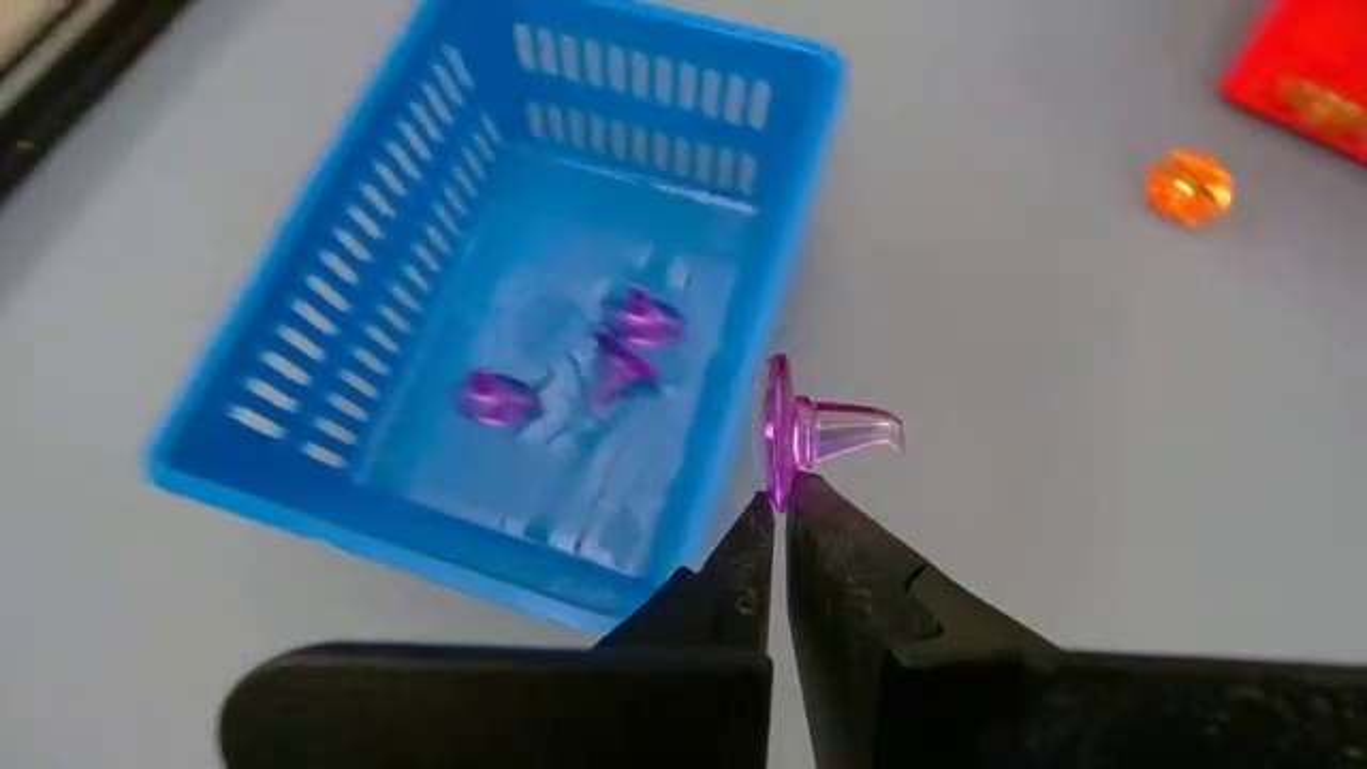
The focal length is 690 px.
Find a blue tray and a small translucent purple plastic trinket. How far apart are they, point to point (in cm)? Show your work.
Blue tray: pixel (577, 152), depth ≈ 22.5 cm
Small translucent purple plastic trinket: pixel (496, 398), depth ≈ 19.3 cm
Offset in the image plane ≈ 8.1 cm
Depth offset = 22.5 − 19.3 = 3.2 cm
Distance = √(offset in the image plane² + depth offset²) = √(8.1² + 3.2²) = 8.7 cm
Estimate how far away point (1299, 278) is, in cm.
21.7
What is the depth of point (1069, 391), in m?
0.20
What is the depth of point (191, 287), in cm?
21.3
